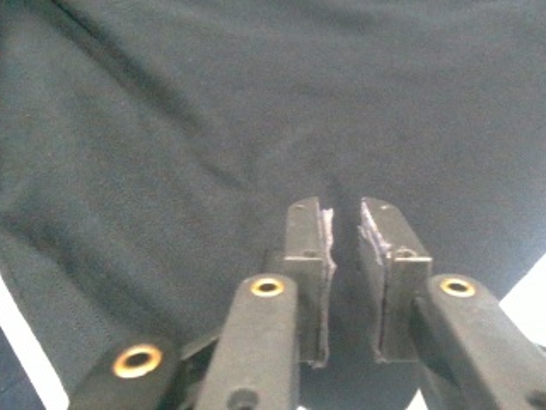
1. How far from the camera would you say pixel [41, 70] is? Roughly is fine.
0.24 metres
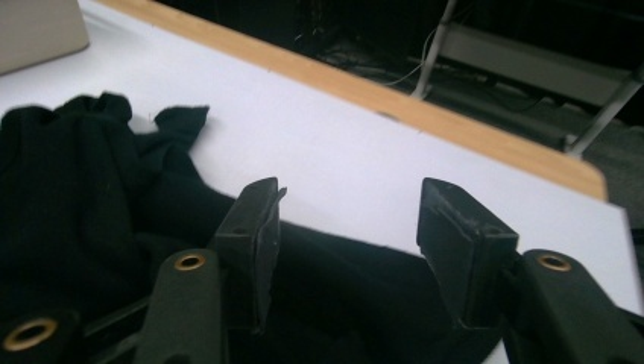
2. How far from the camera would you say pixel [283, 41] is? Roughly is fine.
1.57 metres
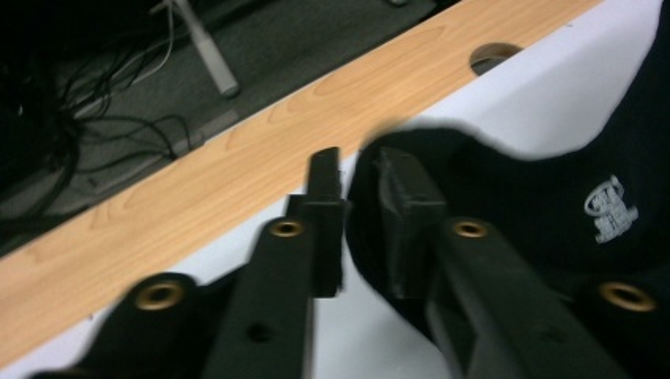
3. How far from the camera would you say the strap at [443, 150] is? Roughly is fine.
0.11 metres
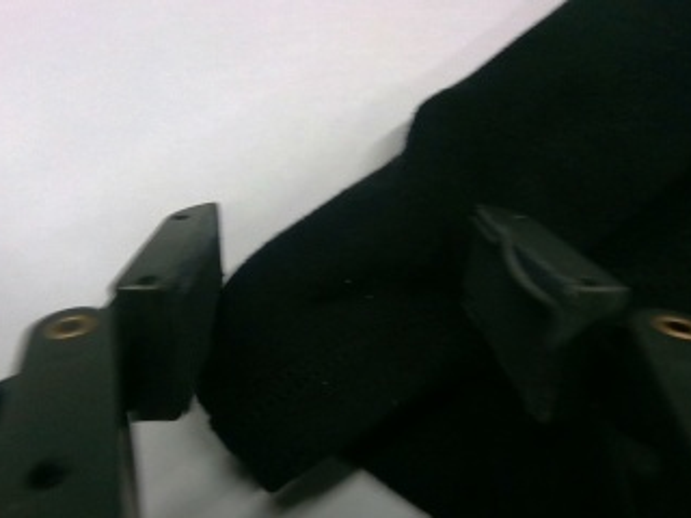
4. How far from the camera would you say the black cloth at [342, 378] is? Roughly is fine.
0.09 metres
